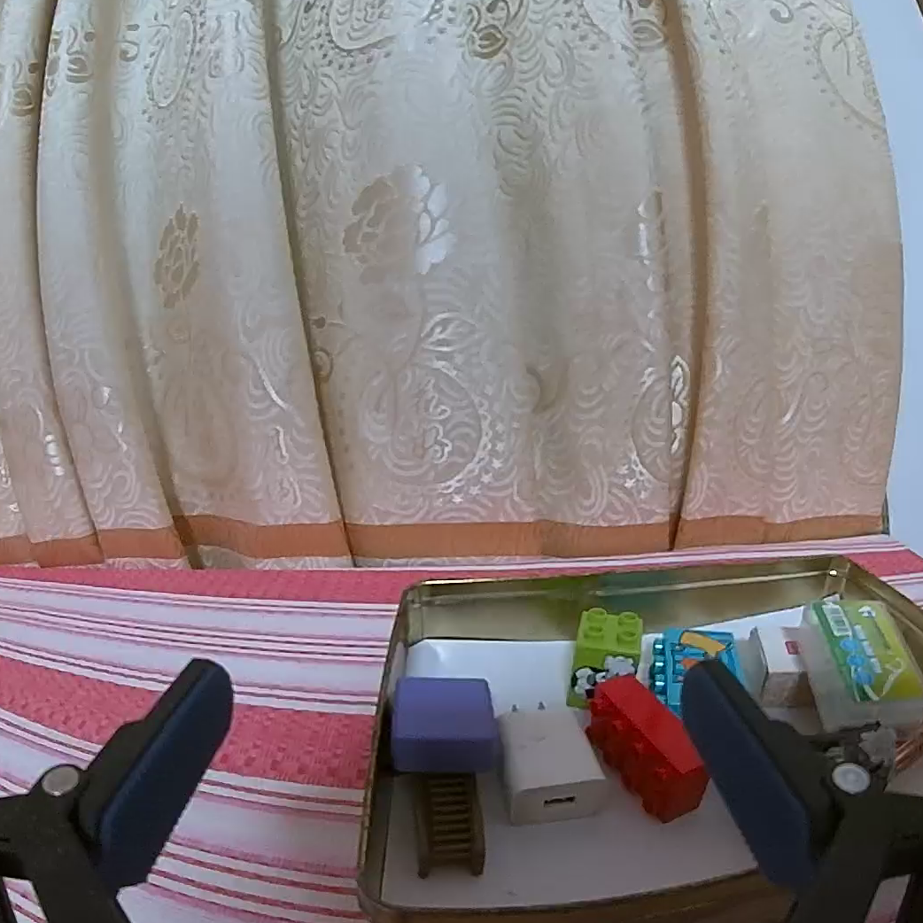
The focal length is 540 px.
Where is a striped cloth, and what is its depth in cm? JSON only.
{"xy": [266, 849], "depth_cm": 17.7}
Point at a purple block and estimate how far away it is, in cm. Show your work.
Pixel: (443, 721)
Opposite edges: (391, 725), (496, 725)
Span in the image = 496 − 391 = 105 px
Actual span ≈ 3.9 cm
Distance from the camera = focal length × actual span / span in the image = 540 × 3.9 / 105 = 20.1 cm
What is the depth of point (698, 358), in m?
0.376
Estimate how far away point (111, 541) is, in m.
0.424
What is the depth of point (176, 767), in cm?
7.8
